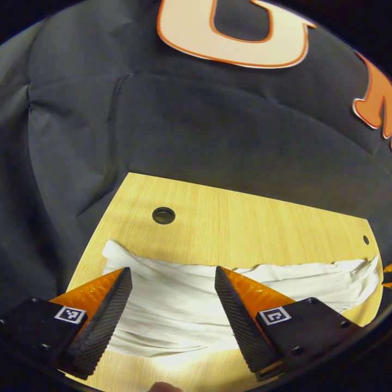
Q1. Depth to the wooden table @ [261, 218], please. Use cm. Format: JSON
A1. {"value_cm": 45.4}

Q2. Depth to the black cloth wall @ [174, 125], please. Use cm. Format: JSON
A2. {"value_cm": 34.6}

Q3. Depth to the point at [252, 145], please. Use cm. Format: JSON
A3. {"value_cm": 36.5}

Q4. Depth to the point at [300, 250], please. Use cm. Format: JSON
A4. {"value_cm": 40.3}

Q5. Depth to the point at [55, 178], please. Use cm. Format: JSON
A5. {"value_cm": 33.8}

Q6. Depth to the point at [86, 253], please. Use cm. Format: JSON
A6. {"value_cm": 29.7}

